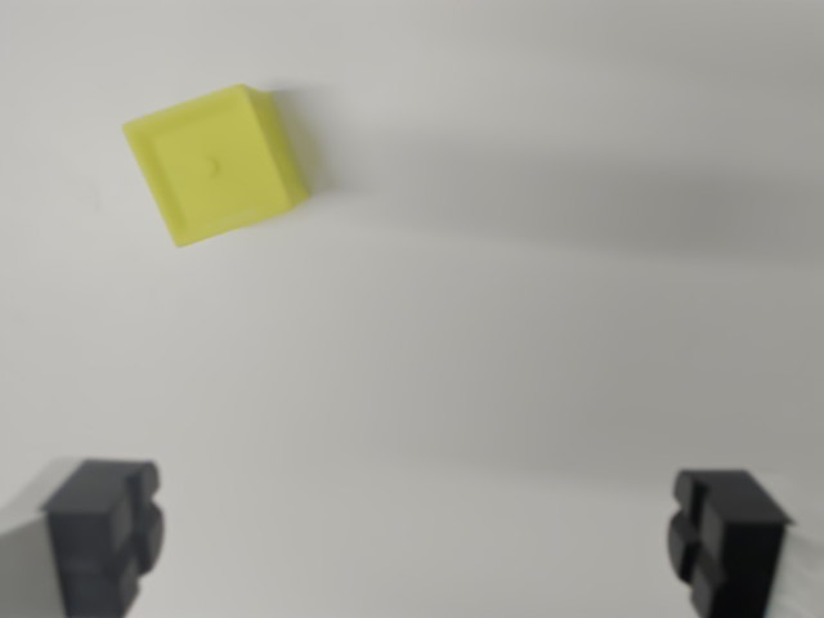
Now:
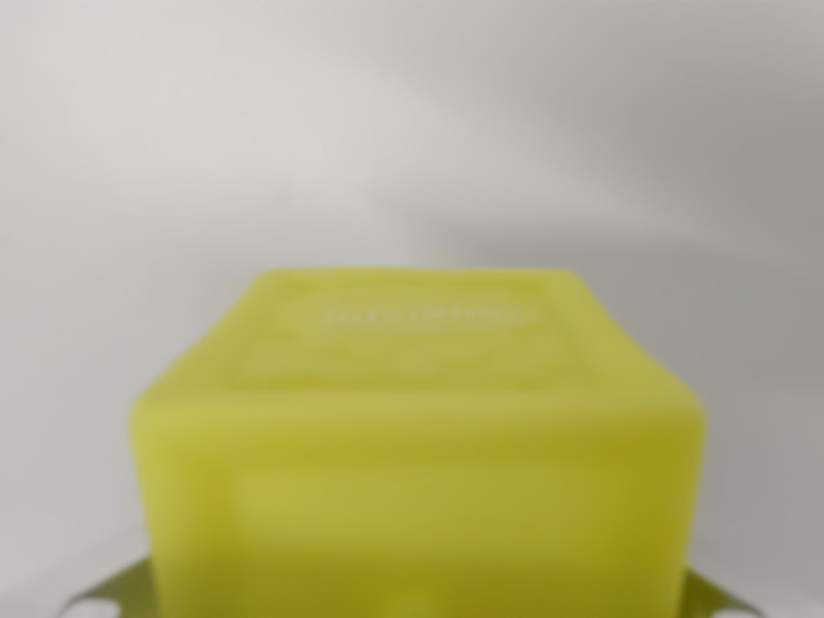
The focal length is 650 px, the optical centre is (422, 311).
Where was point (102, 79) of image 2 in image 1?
[37, 92]
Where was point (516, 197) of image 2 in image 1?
[259, 80]
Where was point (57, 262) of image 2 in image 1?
[45, 197]
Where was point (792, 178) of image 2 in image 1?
[391, 20]
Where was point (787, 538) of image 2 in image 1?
[489, 223]
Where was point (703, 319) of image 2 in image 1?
[383, 112]
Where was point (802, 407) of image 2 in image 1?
[459, 143]
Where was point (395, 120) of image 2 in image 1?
[183, 61]
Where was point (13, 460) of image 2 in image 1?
[58, 320]
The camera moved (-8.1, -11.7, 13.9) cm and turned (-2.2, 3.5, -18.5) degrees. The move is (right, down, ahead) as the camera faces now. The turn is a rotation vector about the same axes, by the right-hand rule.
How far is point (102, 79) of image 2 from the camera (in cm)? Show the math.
In image 1: (37, 92)
Lens distortion: small
Corrected for the turn = (37, 92) rotated by (2.2, -3.5, 18.5) degrees = (75, -68)
Shift in y = -68 - 79 = -147 px
Pixels from centre = -68 - 311 = -379 px
Depth = (focal length * move down - pixels from centre * move ahead) / shift = (650 * (-11.7) - (-379) * 13.9) / (-147) = (-7605 - (-5268.1)) / (-147) = -2336.9 / (-147) = 15.9 cm
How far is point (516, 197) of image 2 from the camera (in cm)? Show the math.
In image 1: (259, 80)
Lens distortion: small
Corrected for the turn = (259, 80) rotated by (2.2, -3.5, 18.5) degrees = (303, 1)
Shift in x = 303 - 516 = -213 px
Pixels from centre = 303 - 422 = -119 px
Depth = (focal length * move right - pixels from centre * move ahead) / shift = (650 * (-8.1) - (-119) * 13.9) / (-213) = (-5265 - (-1654.1)) / (-213) = -3610.9 / (-213) = 17.0 cm
